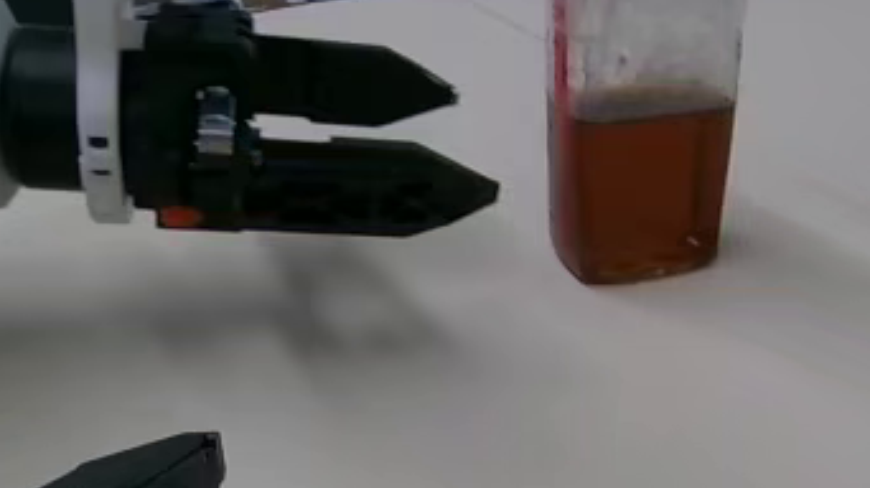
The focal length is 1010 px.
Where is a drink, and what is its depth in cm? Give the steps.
Location: (639, 153)
Opposite edges: (643, 87), (643, 278)
Apparent size = 278 - 87 = 191 px
Real size: about 6.9 cm
Depth = focal length * real size / apparent size = 1010 * 6.9 / 191 = 36.5 cm
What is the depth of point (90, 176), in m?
0.294
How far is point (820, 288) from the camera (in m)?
0.356
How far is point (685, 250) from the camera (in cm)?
36.3
